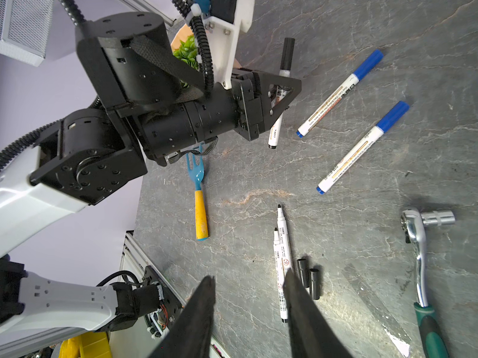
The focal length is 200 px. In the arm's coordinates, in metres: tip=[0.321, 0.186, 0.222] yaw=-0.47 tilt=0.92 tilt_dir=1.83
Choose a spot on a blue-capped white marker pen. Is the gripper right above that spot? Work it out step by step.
Blue-capped white marker pen: pixel (400, 108)
Going straight down, the gripper lands at: (358, 236)
Error right in the image ≈ 0.059 m
Error up in the image ≈ 0.136 m
Image right, in the arm's axes = (cos(yaw), sin(yaw)) = (cos(-0.47), sin(-0.47)) = (0.892, -0.453)
Image up, in the arm's axes = (-sin(yaw), cos(yaw)) = (0.453, 0.892)
Move = error right × image right + error up × image up = 0.059 × (0.892, -0.453) + 0.136 × (0.453, 0.892) = (0.114, 0.095) m
Goal = tip + move = (0.321, 0.186) + (0.114, 0.095) = (0.435, 0.281) m
Length of the move = √(0.114² + 0.095²) = 0.148 m
Lined up (within 0.02 m)? 0.148 ≥ 0.02, so no
